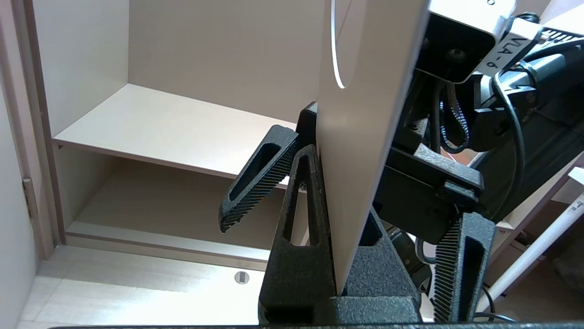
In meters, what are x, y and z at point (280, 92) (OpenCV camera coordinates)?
(-0.036, -0.282, 1.091)

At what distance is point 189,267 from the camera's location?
102.4cm

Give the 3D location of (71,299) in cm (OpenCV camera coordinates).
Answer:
(-62.0, 36.8, 84.2)

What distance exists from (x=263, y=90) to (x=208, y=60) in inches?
8.48

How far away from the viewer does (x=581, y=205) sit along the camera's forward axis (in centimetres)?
100.6

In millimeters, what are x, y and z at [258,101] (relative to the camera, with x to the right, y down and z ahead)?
(-121, -253, 1111)

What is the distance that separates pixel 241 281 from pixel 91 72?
31.76 inches

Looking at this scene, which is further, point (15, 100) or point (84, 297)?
point (84, 297)

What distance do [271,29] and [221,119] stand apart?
13.85 inches

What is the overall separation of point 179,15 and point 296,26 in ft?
1.260

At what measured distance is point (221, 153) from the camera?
91.0 centimetres

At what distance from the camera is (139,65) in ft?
3.473

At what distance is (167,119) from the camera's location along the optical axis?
98.5cm

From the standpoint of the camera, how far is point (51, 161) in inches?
30.97

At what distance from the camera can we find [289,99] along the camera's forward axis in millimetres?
1105

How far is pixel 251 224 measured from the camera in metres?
1.153

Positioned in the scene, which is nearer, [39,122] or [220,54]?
[39,122]

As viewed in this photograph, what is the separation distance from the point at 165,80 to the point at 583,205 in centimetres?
152.0

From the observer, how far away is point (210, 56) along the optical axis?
1033 mm

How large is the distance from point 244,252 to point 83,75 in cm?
73.1

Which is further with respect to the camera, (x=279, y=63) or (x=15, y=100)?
(x=279, y=63)
